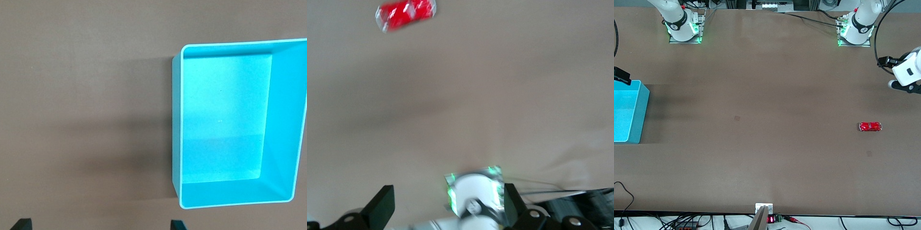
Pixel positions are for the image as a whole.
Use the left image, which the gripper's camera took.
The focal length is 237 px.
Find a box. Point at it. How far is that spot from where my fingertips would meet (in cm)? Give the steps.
Where the fingertips would meet: pixel (103, 226), depth: about 16.4 cm
Box: pixel (282, 124), depth: about 49.6 cm
Ahead = object depth - fingertip depth = 49.6 - 16.4 = 33.2 cm
Right of the fingertips: about 35.7 cm
Down from the fingertips: about -9.3 cm
Total distance = sqrt(ahead^2 + right^2 + down^2) = sqrt(33.2^2 + 35.7^2 + (-9.3)^2) = 49.6 cm
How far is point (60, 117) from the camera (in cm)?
53.1
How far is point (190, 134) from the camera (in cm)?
54.8
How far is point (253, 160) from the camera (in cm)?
56.6
